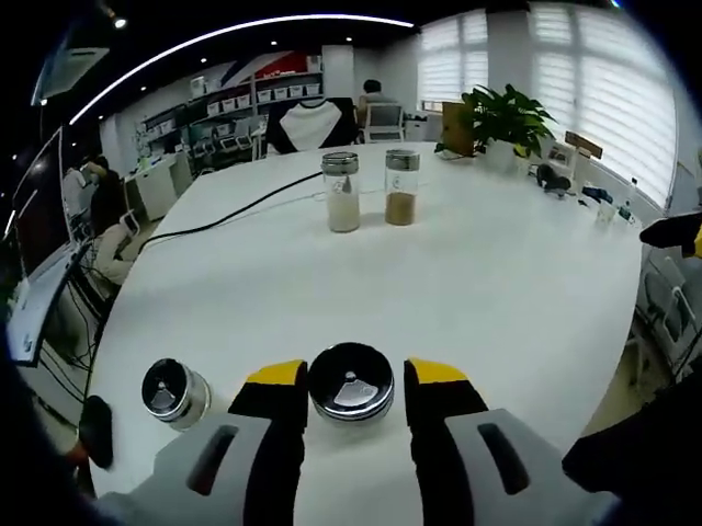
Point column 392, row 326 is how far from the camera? 23.1 cm
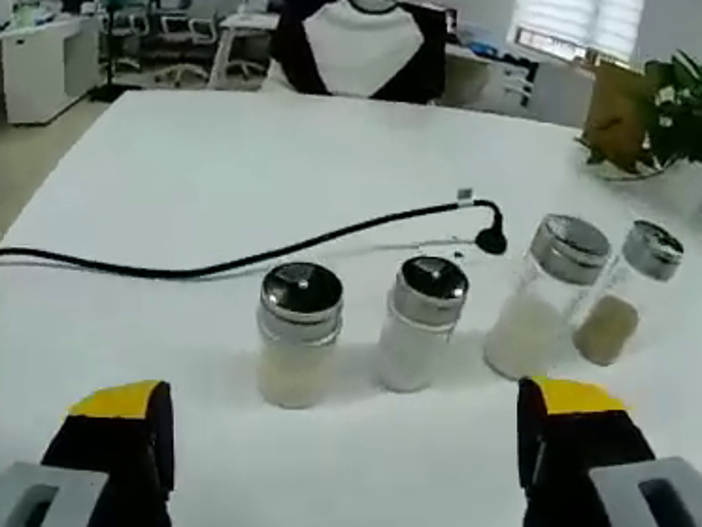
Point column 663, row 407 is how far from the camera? 25.8 cm
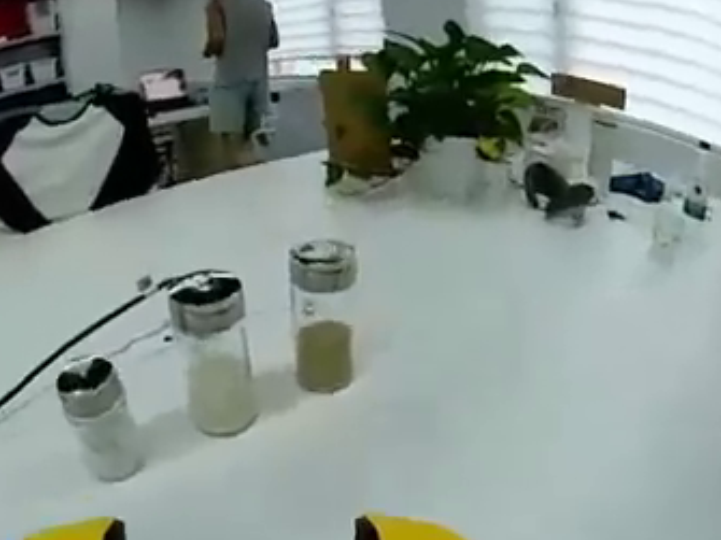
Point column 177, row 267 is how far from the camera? 60.4 cm
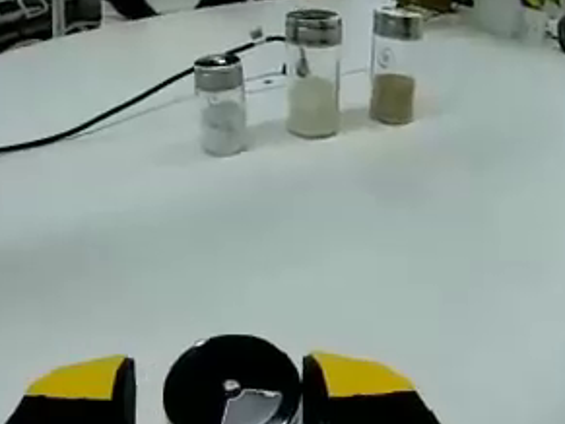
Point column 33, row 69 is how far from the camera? 64.8 cm
